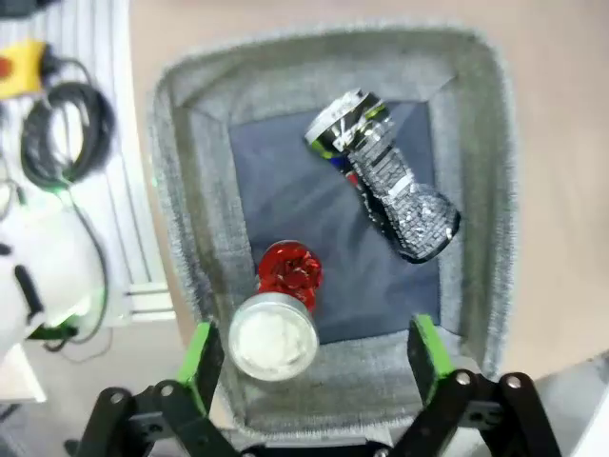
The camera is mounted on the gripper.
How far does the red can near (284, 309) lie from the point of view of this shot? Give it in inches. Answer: ~6.7 inches
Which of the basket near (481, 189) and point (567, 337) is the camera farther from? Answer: point (567, 337)
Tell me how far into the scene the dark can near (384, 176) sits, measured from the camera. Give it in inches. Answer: ~9.4 inches
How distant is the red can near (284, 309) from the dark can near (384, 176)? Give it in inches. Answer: ~4.9 inches
